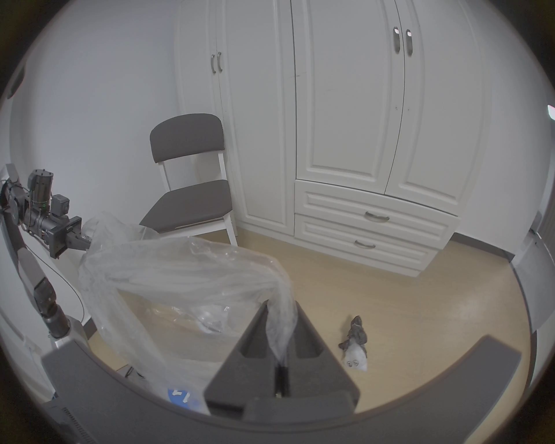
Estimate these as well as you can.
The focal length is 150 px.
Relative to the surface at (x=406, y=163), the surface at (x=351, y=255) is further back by 36.5 centimetres.
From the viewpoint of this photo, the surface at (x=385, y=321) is 51.8 centimetres away.
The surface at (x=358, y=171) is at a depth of 54.4 centimetres.
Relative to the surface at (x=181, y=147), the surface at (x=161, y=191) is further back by 35.4 centimetres.
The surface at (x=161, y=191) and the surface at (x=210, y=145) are 66.2 centimetres apart.
